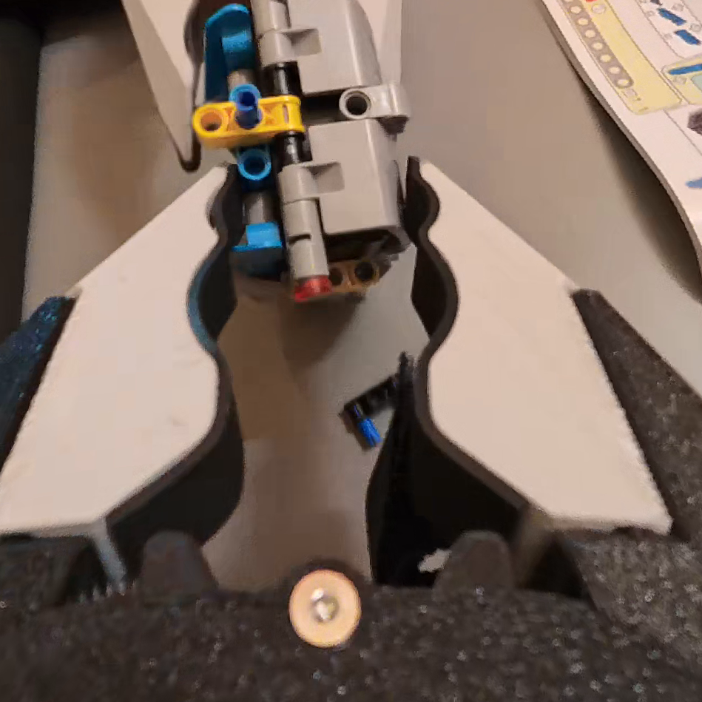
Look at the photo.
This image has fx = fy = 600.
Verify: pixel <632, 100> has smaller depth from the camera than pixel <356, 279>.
No

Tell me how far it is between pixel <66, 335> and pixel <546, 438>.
I'd say 66 millimeters.

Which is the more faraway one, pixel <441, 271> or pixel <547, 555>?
Pixel <441, 271>, it's more distant.

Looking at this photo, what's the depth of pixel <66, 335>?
85 millimeters.

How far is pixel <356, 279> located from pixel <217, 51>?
That's roughly 66 millimeters.

